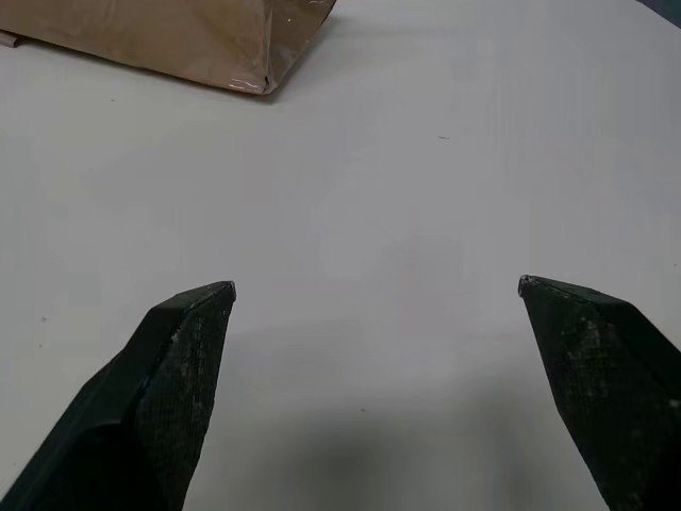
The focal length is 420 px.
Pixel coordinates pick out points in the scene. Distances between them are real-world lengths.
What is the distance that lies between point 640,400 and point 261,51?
0.689ft

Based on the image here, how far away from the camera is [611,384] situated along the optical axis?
0.069 meters

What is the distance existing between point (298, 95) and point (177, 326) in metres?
0.194

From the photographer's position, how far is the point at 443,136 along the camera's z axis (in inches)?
8.76

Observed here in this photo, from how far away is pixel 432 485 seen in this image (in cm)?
10.6

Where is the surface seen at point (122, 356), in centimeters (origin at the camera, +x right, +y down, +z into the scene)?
(-3.4, 1.6, 6.6)

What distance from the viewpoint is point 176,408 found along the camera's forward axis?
68mm

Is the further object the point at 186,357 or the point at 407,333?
the point at 407,333

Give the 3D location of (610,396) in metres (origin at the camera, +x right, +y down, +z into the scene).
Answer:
(0.046, 0.024, 0.069)

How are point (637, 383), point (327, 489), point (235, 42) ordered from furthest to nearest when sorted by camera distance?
1. point (235, 42)
2. point (327, 489)
3. point (637, 383)

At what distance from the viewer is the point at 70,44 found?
0.742ft

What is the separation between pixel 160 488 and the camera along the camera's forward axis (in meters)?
0.063

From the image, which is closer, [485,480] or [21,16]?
[485,480]

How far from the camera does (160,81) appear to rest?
0.235 metres

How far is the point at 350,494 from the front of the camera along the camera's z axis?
0.103 metres

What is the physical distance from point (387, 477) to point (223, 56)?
19.7 cm

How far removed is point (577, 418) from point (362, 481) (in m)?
0.054

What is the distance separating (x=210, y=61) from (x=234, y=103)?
0.080 feet

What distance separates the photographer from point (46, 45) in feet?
0.805

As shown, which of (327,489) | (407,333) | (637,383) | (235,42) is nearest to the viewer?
(637,383)

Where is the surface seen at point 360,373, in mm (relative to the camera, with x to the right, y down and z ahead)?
(7, 35, 122)

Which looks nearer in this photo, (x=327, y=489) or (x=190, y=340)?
(x=190, y=340)

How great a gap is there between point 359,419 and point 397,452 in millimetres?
13
